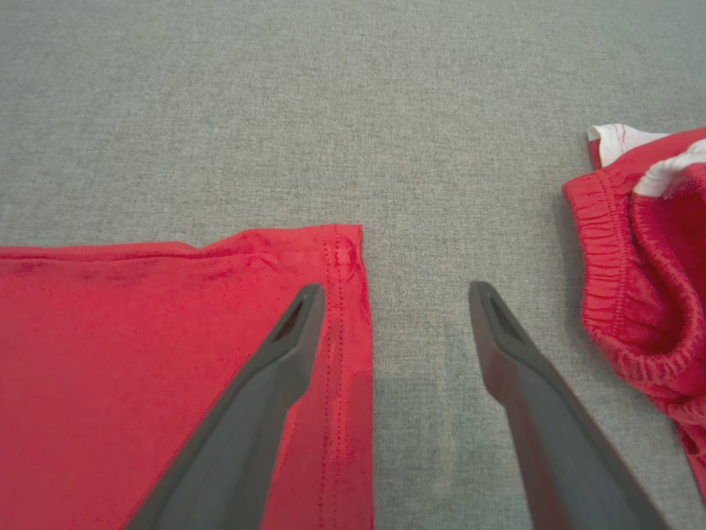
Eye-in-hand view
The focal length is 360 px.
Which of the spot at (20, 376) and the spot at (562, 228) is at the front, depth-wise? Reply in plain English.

In this photo, of the spot at (20, 376) and the spot at (562, 228), the one closer to the camera is the spot at (20, 376).

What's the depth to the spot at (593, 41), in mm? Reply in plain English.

The spot at (593, 41) is at a depth of 211 millimetres.

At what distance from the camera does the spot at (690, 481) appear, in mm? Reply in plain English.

The range from the camera to the spot at (690, 481) is 134 millimetres.

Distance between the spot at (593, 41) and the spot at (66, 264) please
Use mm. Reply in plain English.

The estimated distance from the spot at (66, 264) to the spot at (593, 41) is 301 millimetres.

